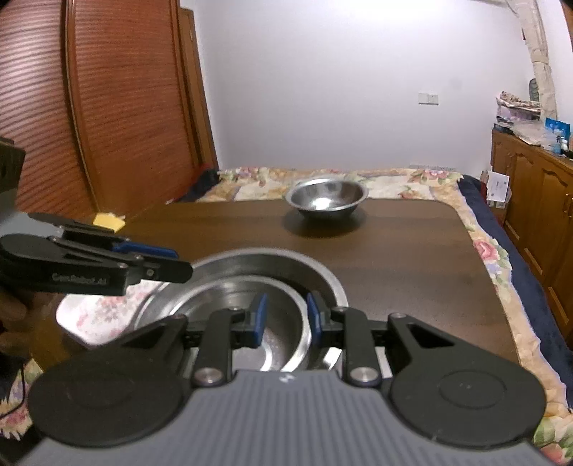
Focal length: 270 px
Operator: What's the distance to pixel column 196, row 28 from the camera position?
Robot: roughly 191.0 cm
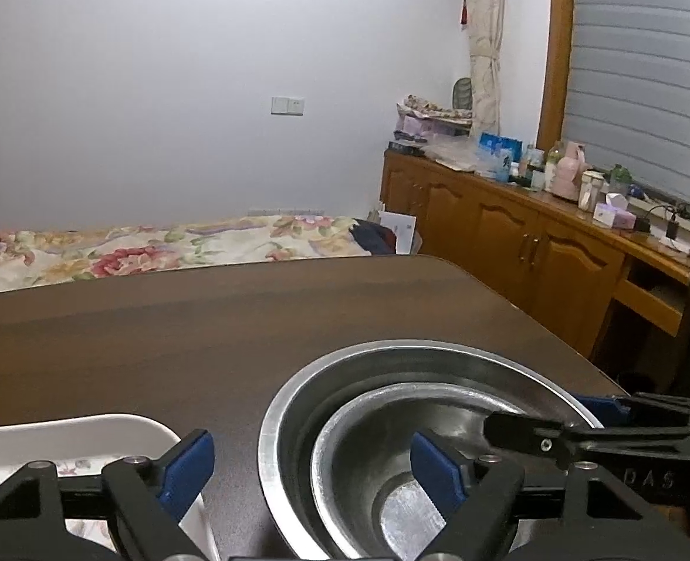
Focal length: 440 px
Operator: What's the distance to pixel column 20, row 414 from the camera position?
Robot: roughly 21.8 cm
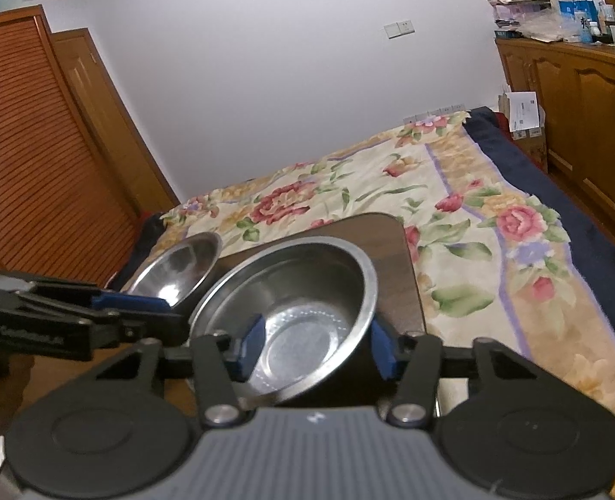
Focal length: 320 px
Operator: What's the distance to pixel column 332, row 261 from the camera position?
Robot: roughly 18.5 cm
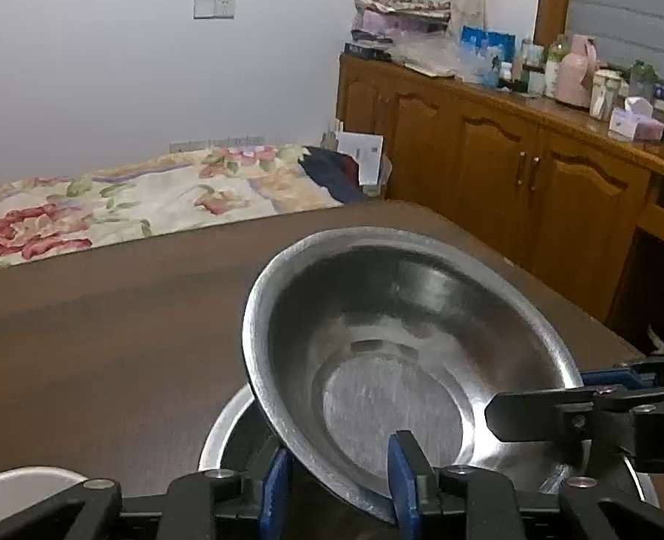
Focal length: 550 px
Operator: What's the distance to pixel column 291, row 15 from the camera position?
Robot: roughly 217.8 cm
